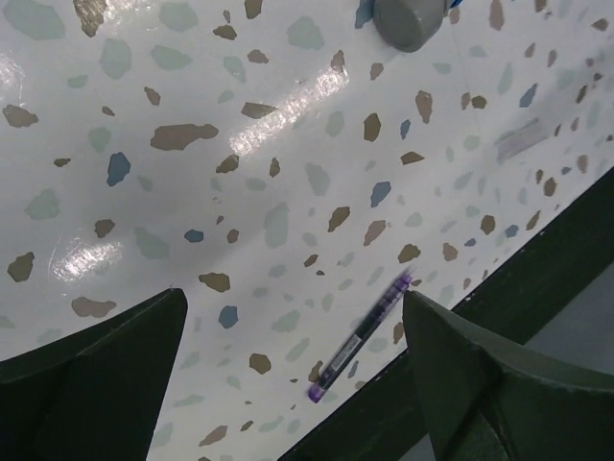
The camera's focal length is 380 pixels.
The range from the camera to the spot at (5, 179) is 6 in.
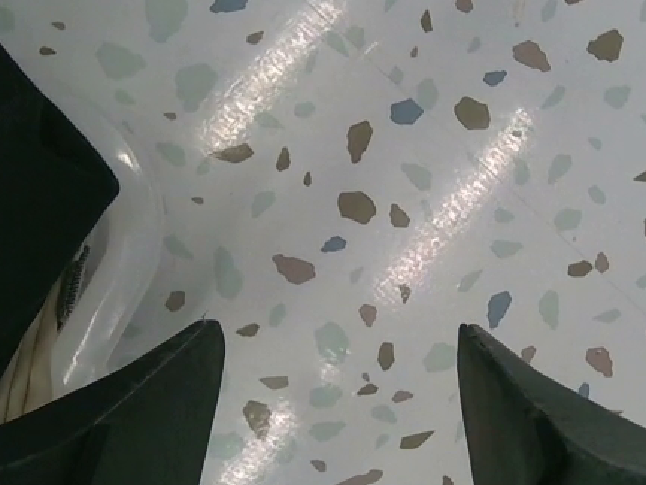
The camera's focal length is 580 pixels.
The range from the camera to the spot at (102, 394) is 4 in.
